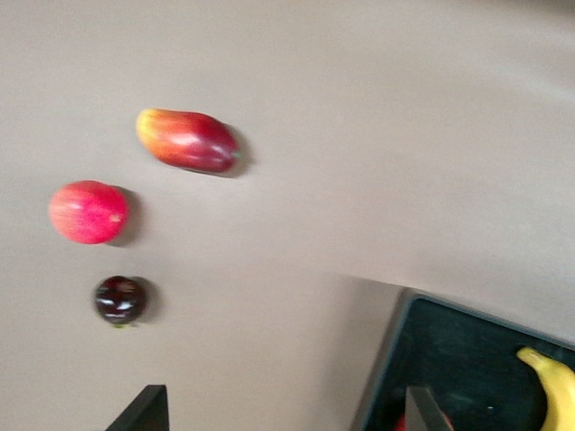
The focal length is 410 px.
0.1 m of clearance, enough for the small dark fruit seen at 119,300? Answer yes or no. Yes
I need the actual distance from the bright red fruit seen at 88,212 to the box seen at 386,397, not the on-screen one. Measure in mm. It comes to 416 mm.
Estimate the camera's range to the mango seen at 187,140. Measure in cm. Looks like 44.1 cm.
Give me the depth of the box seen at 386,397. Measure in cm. Close to 50.5 cm.
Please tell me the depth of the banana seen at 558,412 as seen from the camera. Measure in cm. That's 45.1 cm.
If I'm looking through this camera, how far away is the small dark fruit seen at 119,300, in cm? The camera is 47.4 cm from the small dark fruit seen at 119,300.
